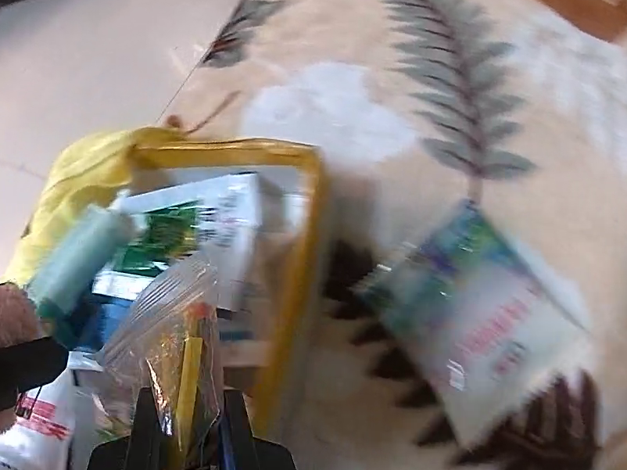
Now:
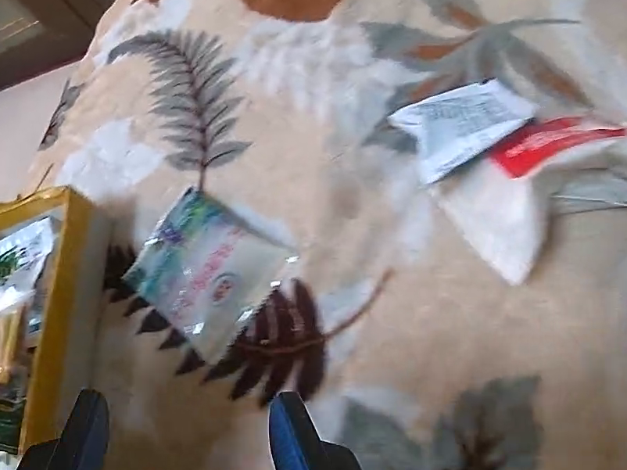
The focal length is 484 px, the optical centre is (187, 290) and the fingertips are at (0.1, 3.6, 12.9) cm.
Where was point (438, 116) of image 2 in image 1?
out of view
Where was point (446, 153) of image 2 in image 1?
out of view
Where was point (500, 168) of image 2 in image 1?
out of view
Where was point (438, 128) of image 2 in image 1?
out of view
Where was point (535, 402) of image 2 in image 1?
out of view
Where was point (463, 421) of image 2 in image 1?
out of view
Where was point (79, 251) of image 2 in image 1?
[316, 242]
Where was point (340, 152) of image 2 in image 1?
out of view
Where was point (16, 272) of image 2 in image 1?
[204, 243]
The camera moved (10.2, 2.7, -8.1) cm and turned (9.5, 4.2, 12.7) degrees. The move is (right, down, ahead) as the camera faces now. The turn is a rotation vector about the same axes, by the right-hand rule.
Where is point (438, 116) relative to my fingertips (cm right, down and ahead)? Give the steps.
Match in image 1: out of view, so can't triangulate
Estimated depth ≈ 20.5 cm
Right of the camera ≈ 12.4 cm
Down from the camera ≈ -8.6 cm
From the fingertips = (right, down, depth) - fingertips = (12.4, -8.6, 20.5) - (0.1, 3.6, 12.9) = (12.3, -12.2, 7.6) cm
Would the fingertips close on that exact spot? no
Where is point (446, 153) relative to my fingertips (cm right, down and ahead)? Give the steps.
Match in image 1: out of view, so can't triangulate
Estimated depth ≈ 18.9 cm
Right of the camera ≈ 11.7 cm
Down from the camera ≈ -6.1 cm
From the fingertips = (right, down, depth) - fingertips = (11.7, -6.1, 18.9) - (0.1, 3.6, 12.9) = (11.6, -9.7, 6.0) cm
Would the fingertips close on that exact spot? no
